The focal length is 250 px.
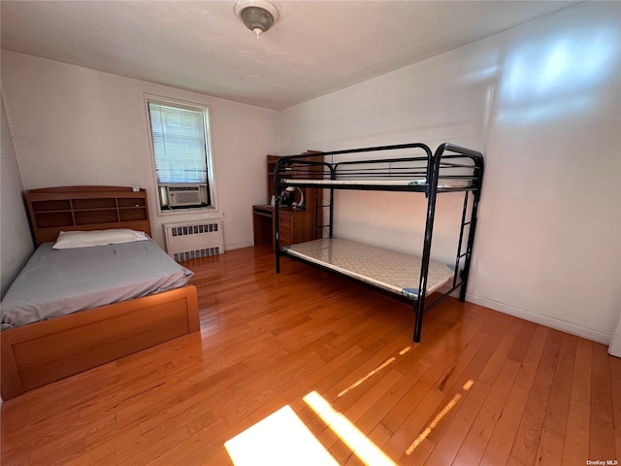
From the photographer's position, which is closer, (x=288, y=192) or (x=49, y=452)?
(x=49, y=452)

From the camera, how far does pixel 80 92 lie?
2875mm

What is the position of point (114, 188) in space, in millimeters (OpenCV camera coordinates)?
(-2501, -562, 3158)

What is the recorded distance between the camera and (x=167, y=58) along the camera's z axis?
258cm

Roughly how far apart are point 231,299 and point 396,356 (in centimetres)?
166

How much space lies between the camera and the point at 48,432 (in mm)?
1225

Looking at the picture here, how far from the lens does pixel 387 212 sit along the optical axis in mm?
3094

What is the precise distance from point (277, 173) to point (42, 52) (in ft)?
8.57

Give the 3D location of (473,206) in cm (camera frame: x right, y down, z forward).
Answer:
(159, -26, 242)

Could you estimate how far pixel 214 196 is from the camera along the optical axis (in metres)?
4.09

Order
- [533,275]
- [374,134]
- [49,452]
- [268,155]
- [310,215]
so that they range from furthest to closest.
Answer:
[268,155], [310,215], [374,134], [533,275], [49,452]

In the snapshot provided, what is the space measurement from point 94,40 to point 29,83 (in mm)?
1083

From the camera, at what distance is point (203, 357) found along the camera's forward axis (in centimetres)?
175

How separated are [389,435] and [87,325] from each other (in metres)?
1.90

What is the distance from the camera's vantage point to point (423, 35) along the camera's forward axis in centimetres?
215

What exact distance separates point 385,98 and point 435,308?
2426 mm

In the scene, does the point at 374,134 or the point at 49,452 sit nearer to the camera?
the point at 49,452

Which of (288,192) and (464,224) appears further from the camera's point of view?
(288,192)

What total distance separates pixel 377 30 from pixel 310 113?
1.98m

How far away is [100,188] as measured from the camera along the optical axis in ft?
10.1

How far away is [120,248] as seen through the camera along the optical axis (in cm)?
258

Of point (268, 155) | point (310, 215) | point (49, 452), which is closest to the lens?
point (49, 452)

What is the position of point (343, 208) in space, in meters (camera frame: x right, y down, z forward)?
(0.48, -0.36, 3.65)
